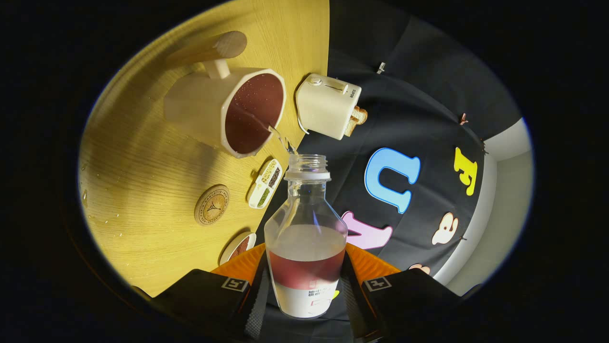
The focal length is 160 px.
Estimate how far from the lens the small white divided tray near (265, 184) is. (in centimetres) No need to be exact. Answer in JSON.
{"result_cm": 40}
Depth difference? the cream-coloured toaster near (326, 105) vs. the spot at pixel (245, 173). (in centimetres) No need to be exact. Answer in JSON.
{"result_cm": 5}
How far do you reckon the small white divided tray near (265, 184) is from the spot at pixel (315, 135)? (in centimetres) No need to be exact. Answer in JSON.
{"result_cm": 48}
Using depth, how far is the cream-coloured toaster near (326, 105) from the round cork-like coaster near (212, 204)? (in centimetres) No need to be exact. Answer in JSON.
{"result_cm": 37}
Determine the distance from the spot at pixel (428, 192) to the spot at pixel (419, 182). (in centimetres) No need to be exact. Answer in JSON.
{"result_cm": 10}
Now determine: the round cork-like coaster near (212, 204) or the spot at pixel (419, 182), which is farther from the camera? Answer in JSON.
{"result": "spot at pixel (419, 182)"}
